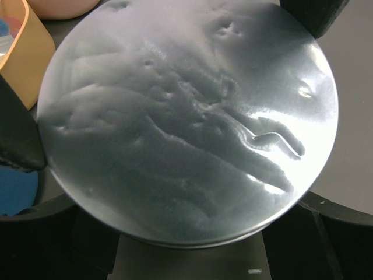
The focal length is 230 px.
the foil-topped jar located at (186, 128) distance from lens:
6 centimeters
